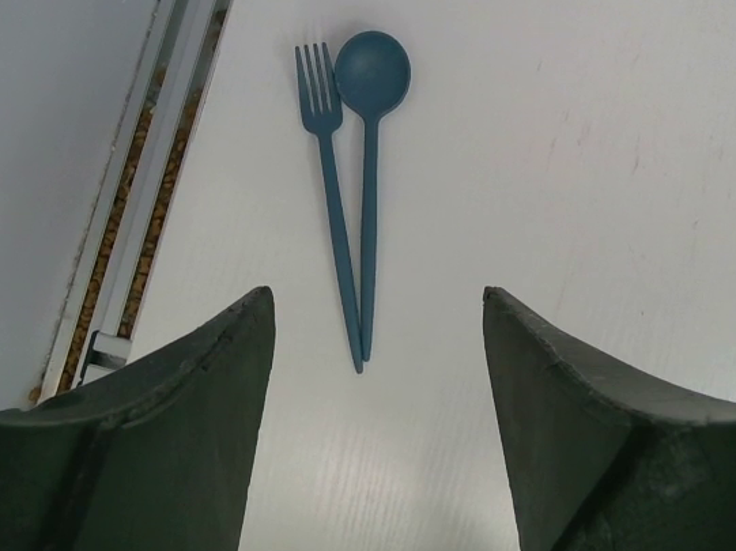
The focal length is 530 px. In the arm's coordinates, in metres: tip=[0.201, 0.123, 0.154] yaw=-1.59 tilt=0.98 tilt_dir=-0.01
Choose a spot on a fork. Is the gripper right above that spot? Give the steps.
Fork: pixel (319, 94)
Spot straight below the gripper: (384, 295)
Gap right in the image ~ -0.035 m
Gap up in the image ~ 0.111 m
Image right, in the arm's axes = (cos(yaw), sin(yaw)) = (cos(-1.59), sin(-1.59)) = (-0.019, -1.000)
Image up, in the arm's axes = (-sin(yaw), cos(yaw)) = (1.000, -0.019)
Move = gap right * image right + gap up * image up = -0.035 * (-0.019, -1.000) + 0.111 * (1.000, -0.019) = (0.112, 0.033) m
New position = tip + move = (0.201, 0.123) + (0.112, 0.033) = (0.313, 0.156) m
Length of the move = sqrt(0.112**2 + 0.033**2) = 0.117 m
Lined up (within 0.02 m)? 0.117 >= 0.02, so no
